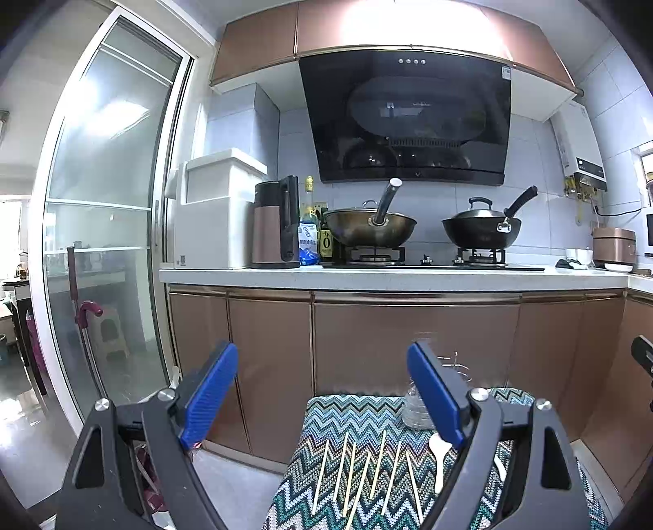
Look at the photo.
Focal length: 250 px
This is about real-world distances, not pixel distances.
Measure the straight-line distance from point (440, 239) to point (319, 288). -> It's about 74.1 cm.
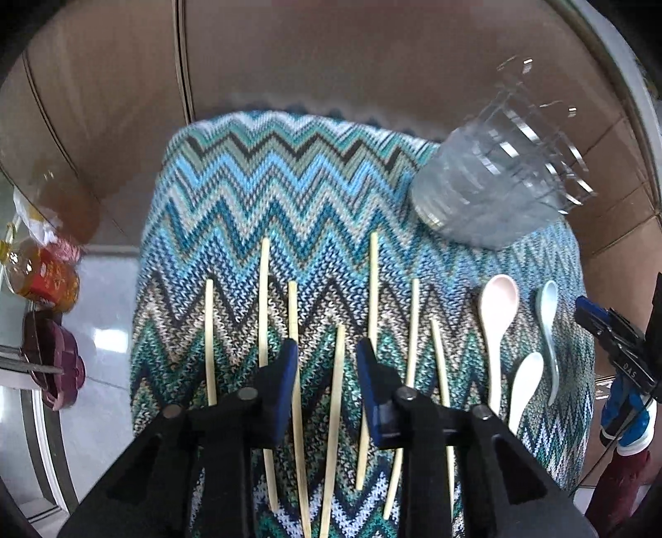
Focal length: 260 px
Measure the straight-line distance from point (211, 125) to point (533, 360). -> It's about 40.0 cm.
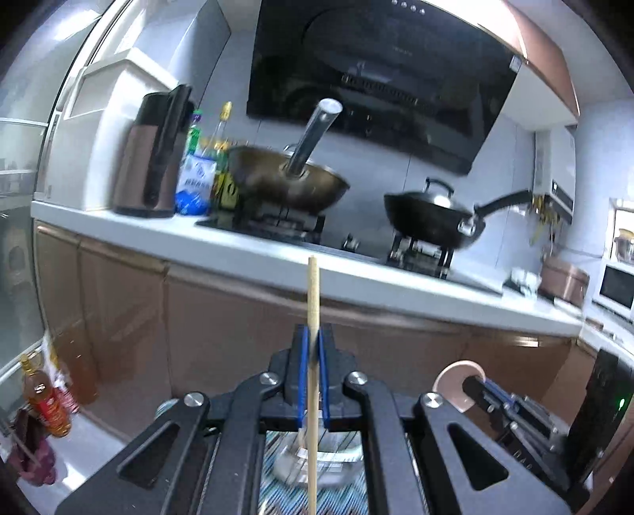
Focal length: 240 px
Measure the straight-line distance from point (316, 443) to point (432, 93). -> It's about 77.0 cm.
